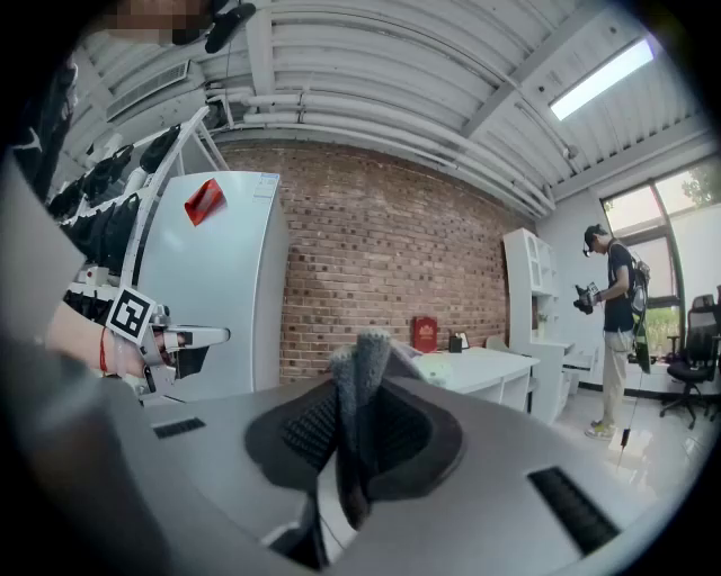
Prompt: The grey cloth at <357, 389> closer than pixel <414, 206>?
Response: Yes.

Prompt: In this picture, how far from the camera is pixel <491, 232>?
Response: About 164.5 cm.

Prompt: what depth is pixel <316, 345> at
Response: About 107.8 cm.

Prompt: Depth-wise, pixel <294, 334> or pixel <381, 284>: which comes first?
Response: Pixel <294, 334>.

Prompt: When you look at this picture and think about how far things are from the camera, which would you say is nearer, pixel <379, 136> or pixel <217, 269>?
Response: Pixel <217, 269>.

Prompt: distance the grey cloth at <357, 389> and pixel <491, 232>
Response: About 228.0 cm.

